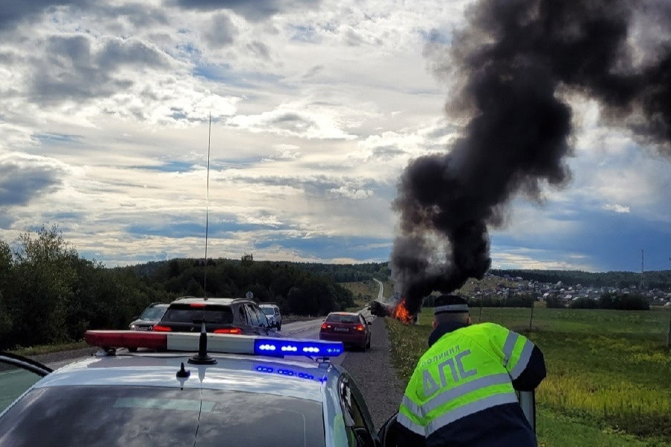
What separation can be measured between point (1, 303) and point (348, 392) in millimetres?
30745

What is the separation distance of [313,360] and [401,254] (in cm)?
5458

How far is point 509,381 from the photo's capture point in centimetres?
405

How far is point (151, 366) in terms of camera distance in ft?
12.0

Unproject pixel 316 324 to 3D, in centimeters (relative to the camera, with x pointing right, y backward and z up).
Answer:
(-129, -5919, -700)

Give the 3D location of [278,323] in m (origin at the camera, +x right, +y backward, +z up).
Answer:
(-2.54, -38.41, -4.48)

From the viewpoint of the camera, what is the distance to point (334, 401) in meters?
3.58

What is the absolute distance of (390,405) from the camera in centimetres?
1524

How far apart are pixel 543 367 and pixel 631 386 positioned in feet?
72.8

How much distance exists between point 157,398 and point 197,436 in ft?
0.86

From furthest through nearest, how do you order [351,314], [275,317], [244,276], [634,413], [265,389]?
[244,276], [275,317], [351,314], [634,413], [265,389]

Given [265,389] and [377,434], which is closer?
[265,389]

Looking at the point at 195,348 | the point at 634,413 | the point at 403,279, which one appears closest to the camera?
the point at 195,348

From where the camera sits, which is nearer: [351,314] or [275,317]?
[351,314]

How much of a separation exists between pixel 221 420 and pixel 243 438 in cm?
12

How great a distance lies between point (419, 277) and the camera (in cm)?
5962

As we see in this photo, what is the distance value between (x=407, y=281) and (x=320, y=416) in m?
57.7

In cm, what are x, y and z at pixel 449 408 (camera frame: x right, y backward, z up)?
(53, -400, -86)

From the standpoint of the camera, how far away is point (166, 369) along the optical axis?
3602 mm

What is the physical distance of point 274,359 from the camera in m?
4.16

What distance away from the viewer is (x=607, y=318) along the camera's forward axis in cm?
7731

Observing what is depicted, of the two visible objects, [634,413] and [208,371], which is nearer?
[208,371]

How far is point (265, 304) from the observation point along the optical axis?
146 ft
